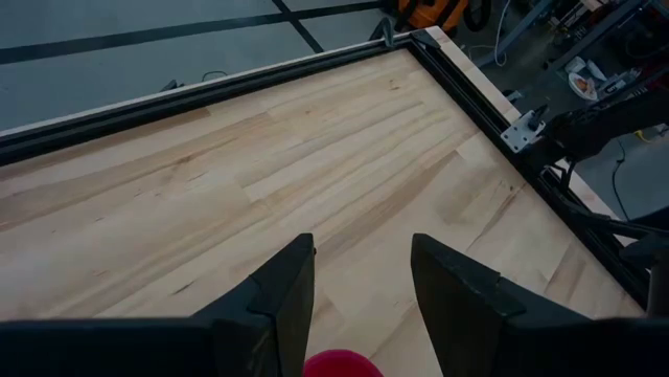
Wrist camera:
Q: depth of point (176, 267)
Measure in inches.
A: Approx. 14.3 inches
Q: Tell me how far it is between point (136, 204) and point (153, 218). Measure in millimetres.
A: Approx. 24 millimetres
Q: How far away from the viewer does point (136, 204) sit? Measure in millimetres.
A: Approx. 378 millimetres
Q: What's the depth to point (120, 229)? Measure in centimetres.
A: Approx. 36.0 centimetres
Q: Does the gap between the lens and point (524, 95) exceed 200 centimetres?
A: Yes
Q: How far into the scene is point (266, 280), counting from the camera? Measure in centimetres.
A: Approx. 7.2 centimetres
